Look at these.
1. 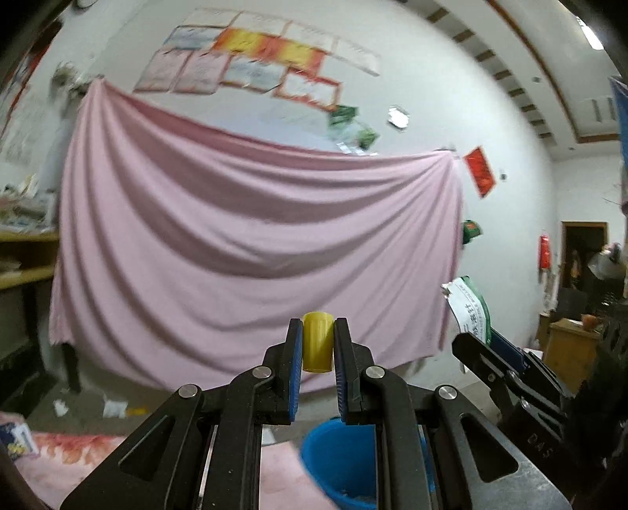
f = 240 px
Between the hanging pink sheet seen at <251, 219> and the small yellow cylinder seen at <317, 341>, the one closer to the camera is the small yellow cylinder.
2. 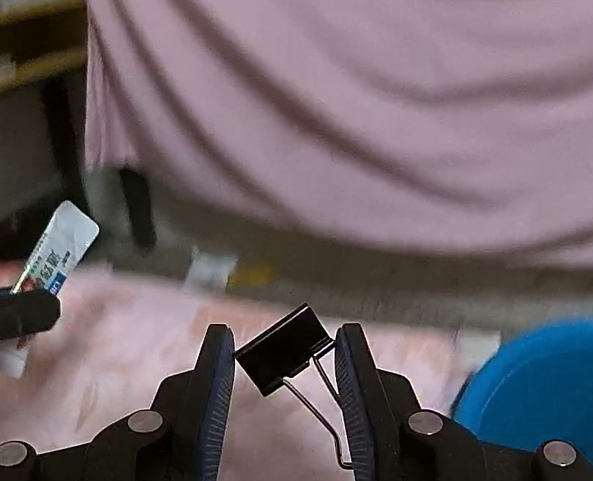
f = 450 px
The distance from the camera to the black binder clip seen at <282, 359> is 0.124 m.
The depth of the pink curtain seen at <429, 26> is 0.650 m.
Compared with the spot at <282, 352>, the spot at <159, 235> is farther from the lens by 1.129 m.
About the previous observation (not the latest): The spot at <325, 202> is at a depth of 0.894 m.
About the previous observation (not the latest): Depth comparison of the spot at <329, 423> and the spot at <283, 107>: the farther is the spot at <283, 107>.
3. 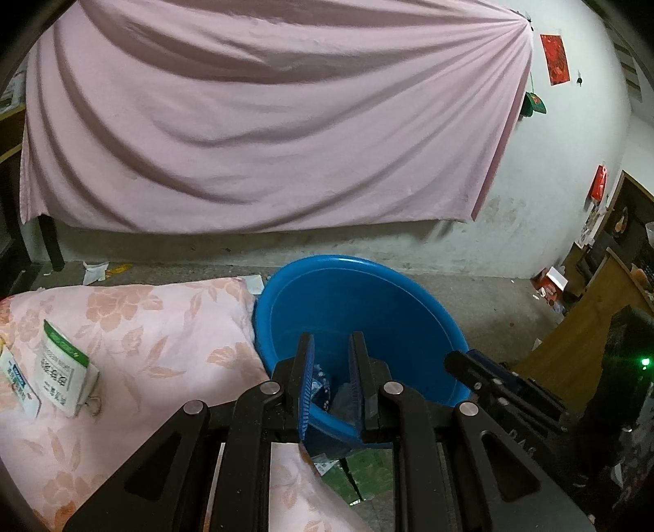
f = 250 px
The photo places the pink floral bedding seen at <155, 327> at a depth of 0.153 m.
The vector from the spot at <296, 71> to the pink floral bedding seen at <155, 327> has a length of 0.686 m.
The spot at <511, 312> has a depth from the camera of 1.308 m.
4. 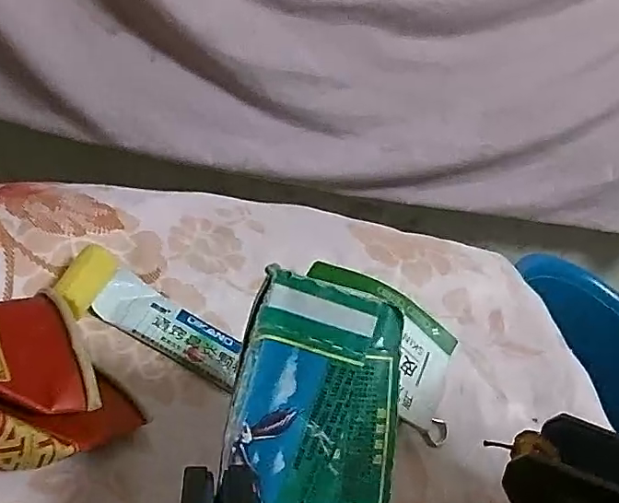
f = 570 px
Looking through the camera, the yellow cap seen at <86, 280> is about 0.193 m away.
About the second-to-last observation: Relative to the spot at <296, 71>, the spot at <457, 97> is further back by 0.112 m.
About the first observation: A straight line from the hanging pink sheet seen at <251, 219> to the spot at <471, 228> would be 1.147 m long.
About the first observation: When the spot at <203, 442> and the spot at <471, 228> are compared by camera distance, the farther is the spot at <471, 228>.
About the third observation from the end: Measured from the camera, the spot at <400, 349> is 0.238 m away.
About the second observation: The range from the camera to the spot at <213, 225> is 1.148 m.
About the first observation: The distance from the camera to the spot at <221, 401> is 0.068 m.
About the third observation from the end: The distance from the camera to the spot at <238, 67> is 0.765 m.
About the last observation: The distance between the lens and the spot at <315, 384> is 0.137 m.
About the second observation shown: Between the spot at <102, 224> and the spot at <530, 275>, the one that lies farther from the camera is the spot at <102, 224>.
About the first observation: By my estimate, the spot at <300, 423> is 0.959 m from the camera.
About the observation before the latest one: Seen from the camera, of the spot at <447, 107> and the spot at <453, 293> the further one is the spot at <453, 293>.
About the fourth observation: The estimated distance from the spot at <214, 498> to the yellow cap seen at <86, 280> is 0.115 m.
